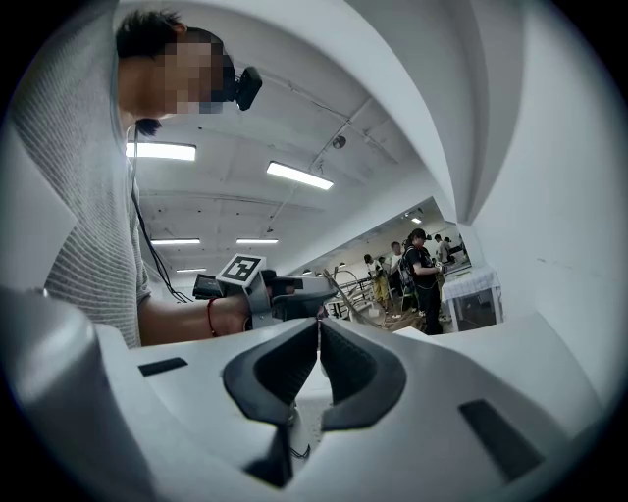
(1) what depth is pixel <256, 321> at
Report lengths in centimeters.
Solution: 18.8 centimeters from the camera.
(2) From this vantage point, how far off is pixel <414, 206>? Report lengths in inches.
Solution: It's 99.8 inches away.
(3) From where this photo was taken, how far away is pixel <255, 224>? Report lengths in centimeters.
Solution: 481.5 centimeters.
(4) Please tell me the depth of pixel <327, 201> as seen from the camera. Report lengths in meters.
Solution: 4.133 meters.
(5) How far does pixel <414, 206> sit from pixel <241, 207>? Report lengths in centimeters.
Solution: Around 414.0 centimeters, point to point.
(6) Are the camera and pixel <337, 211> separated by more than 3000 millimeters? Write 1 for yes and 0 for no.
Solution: 1
